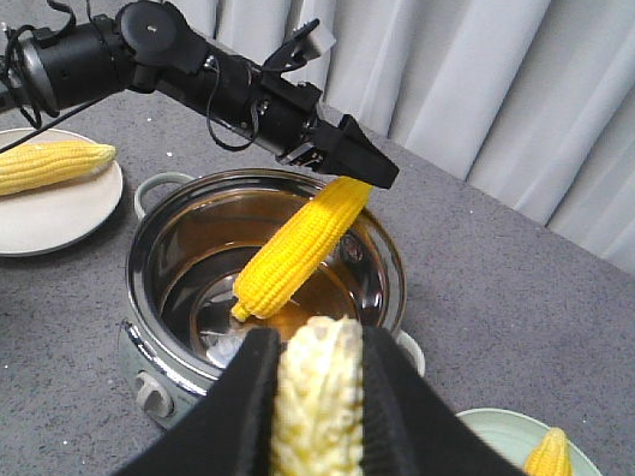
<question>Can you tell if the spot at 59,428 is closer to the camera than the spot at 442,96?
(1) Yes
(2) No</question>
<answer>1</answer>
<question>Pick the nearer of the spot at 240,46 and the spot at 297,458.
(1) the spot at 240,46
(2) the spot at 297,458</question>
<answer>2</answer>
<question>How far off is the spot at 59,428 from the spot at 45,394?
(1) 1.4 inches
(2) 3.0 inches
(3) 6.6 inches
(4) 0.6 inches</question>
<answer>1</answer>
<question>In the actual world, the spot at 94,122 is how far from the spot at 442,96?
(1) 34.8 inches
(2) 67.0 inches
(3) 18.0 inches
(4) 129.1 inches</question>
<answer>3</answer>
<question>Is it the case that the spot at 94,122 lies farther from the camera than the spot at 11,269?
(1) No
(2) Yes</question>
<answer>2</answer>
<question>Kindly provide the distance between the spot at 240,46 and the spot at 11,269.
(1) 20.0 inches
(2) 10.1 inches</question>
<answer>1</answer>
<question>How far is the spot at 45,394 from where the picture was taken?
(1) 43.8 inches
(2) 30.2 inches
(3) 20.8 inches</question>
<answer>3</answer>
